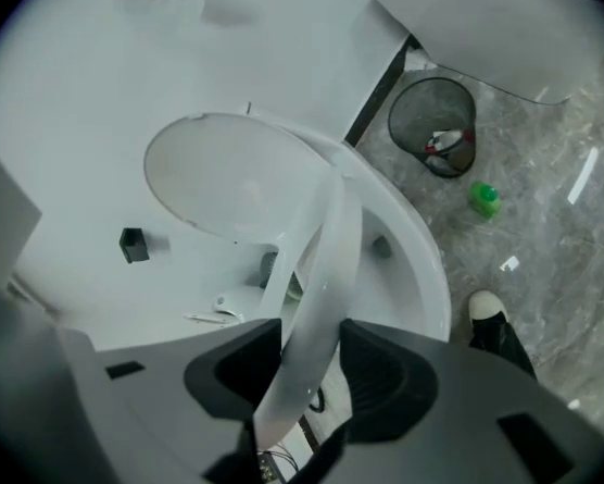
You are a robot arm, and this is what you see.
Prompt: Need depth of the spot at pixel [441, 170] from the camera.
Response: 432 mm

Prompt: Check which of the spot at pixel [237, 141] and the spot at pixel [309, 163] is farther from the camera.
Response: the spot at pixel [309, 163]

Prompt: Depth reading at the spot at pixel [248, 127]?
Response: 284 mm

